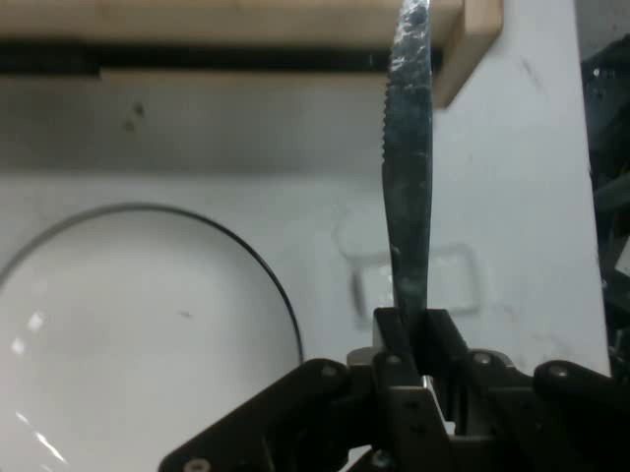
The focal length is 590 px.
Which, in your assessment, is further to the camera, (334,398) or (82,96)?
(82,96)

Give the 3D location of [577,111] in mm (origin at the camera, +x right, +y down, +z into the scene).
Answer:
(158, -75, 363)

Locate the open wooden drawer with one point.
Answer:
(247, 20)

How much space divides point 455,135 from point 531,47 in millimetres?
73

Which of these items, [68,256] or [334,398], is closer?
[334,398]

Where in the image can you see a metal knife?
[409,186]

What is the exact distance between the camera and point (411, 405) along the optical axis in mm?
111

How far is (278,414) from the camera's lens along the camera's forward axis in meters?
0.115

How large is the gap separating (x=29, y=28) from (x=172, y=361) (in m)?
0.187

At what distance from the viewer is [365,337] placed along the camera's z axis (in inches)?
13.63

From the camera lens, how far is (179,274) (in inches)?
13.68

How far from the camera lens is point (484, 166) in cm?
35.8

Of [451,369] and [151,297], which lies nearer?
[451,369]

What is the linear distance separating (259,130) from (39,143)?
0.131 m

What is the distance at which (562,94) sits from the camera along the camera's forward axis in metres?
0.364

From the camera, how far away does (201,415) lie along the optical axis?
0.339 meters

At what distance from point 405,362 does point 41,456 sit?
10.94 inches

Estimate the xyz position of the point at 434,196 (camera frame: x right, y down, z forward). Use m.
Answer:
(0.071, -0.023, 0.356)

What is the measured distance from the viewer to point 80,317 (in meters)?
0.344
